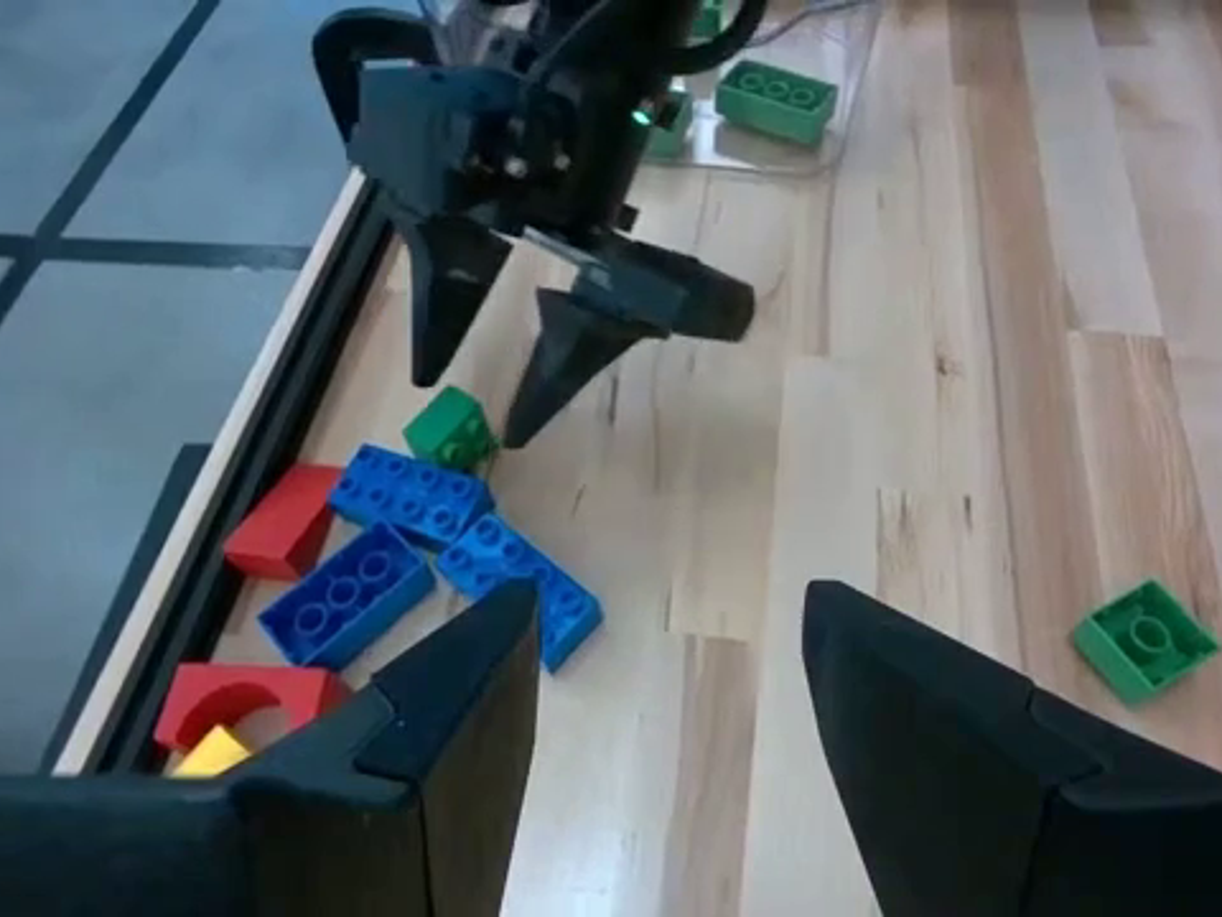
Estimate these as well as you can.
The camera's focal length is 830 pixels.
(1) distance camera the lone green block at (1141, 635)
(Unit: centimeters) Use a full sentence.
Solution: The range from the camera to the lone green block at (1141, 635) is 30 centimeters.
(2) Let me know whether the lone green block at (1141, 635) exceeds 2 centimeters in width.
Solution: yes
